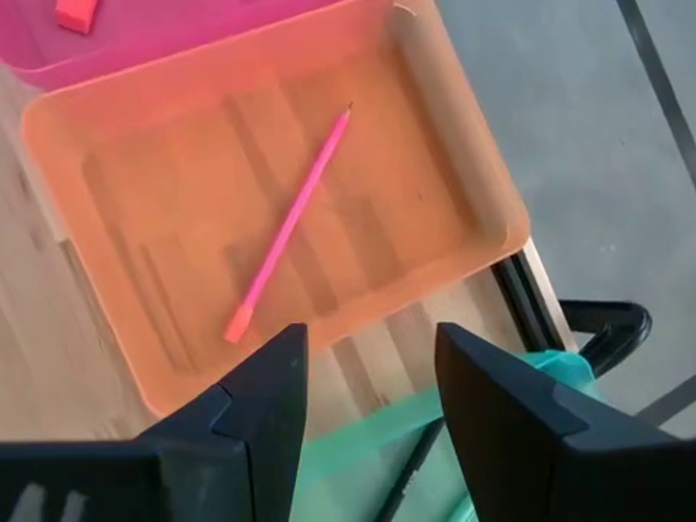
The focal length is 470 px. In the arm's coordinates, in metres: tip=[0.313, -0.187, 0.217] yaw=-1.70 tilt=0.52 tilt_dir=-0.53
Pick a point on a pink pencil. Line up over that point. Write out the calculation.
Pink pencil: pixel (239, 324)
Spot straight below the gripper: (278, 325)
Gap right in the image ~ -0.027 m
Gap up in the image ~ 0.001 m
Image right, in the arm's axes = (cos(yaw), sin(yaw)) = (cos(-1.70), sin(-1.70)) = (-0.129, -0.992)
Image up, in the arm's axes = (-sin(yaw), cos(yaw)) = (0.992, -0.129)
Move = gap right * image right + gap up * image up = -0.027 * (-0.129, -0.992) + 0.001 * (0.992, -0.129) = (0.004, 0.027) m
Goal = tip + move = (0.313, -0.187) + (0.004, 0.027) = (0.317, -0.160) m
Distance to move = sqrt(0.004**2 + 0.027**2) = 0.027 m
Lined up before the move (within 0.02 m)? 0.027 >= 0.02, so no
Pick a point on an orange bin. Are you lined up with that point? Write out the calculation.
Orange bin: pixel (174, 144)
Spot straight below the gripper: (278, 325)
Gap right in the image ~ -0.075 m
Gap up in the image ~ 0.124 m
Image right, in the arm's axes = (cos(yaw), sin(yaw)) = (cos(-1.70), sin(-1.70)) = (-0.129, -0.992)
Image up, in the arm's axes = (-sin(yaw), cos(yaw)) = (0.992, -0.129)
Move = gap right * image right + gap up * image up = -0.075 * (-0.129, -0.992) + 0.124 * (0.992, -0.129) = (0.133, 0.058) m
Goal = tip + move = (0.313, -0.187) + (0.133, 0.058) = (0.446, -0.129) m
Distance to move = sqrt(0.133**2 + 0.058**2) = 0.145 m
Lined up (within 0.02 m)? 0.145 >= 0.02, so no
